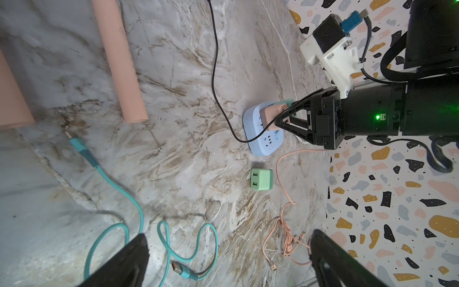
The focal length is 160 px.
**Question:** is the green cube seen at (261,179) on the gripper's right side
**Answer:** yes

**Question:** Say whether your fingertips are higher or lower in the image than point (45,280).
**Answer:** higher

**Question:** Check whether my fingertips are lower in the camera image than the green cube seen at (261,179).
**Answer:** yes

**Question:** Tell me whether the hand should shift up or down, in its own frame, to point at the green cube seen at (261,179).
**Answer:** down

